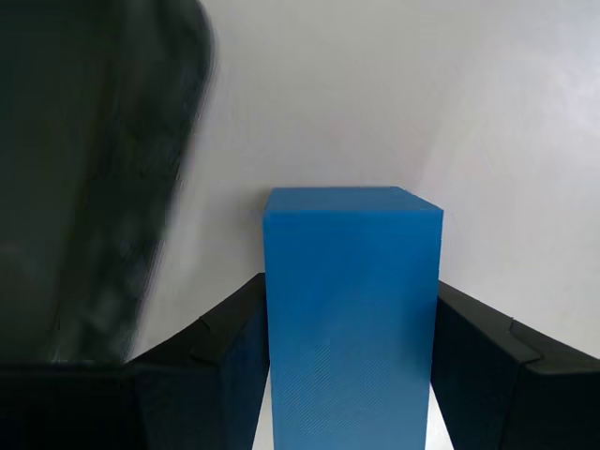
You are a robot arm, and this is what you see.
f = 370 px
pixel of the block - (x=352, y=309)
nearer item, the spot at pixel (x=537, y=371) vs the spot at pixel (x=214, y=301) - The spot at pixel (x=537, y=371)
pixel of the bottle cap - Not in the image
